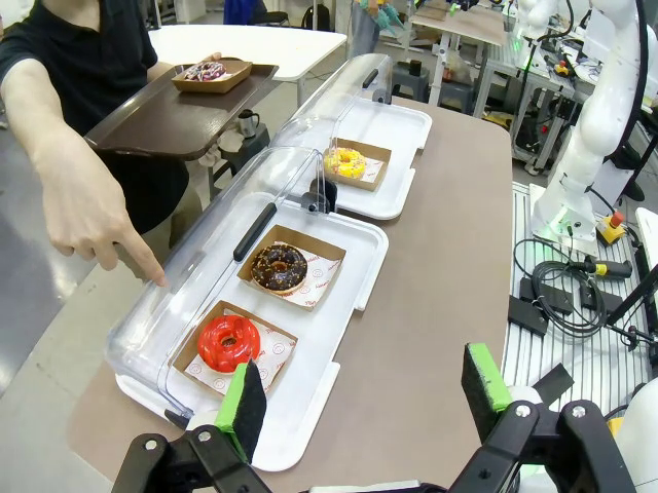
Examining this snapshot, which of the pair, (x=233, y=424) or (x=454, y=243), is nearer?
(x=233, y=424)

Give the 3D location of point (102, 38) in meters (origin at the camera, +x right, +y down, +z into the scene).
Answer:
(-0.397, -0.376, 0.493)

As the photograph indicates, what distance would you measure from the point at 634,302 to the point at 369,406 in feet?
1.94

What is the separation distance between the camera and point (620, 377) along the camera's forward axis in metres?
0.66

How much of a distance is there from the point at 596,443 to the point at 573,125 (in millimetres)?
2774

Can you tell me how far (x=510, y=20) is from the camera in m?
2.70

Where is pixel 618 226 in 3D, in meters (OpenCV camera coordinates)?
(0.873, -0.075, 0.878)

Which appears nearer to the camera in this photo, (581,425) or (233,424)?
(581,425)

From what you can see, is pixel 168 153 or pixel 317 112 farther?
pixel 317 112

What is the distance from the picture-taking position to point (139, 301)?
40.6 cm

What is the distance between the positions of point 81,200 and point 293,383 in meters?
0.36

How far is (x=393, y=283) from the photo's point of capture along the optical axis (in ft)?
2.08

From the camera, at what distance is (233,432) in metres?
0.11

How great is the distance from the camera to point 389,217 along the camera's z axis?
0.70 metres

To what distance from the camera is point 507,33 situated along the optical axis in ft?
8.31

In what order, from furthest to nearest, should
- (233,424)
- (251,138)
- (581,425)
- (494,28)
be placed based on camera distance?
(494,28), (251,138), (233,424), (581,425)

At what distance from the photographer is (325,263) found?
0.64m

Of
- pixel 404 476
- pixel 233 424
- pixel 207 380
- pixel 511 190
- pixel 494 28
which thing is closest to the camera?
pixel 233 424

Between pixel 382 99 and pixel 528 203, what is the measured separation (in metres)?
0.54

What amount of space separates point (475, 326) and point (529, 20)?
2190 mm

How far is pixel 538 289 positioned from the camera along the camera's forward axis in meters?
0.79

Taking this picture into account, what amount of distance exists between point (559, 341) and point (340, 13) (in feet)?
12.77

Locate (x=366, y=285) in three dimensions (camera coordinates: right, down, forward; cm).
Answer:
(6.2, 5.4, 60.0)
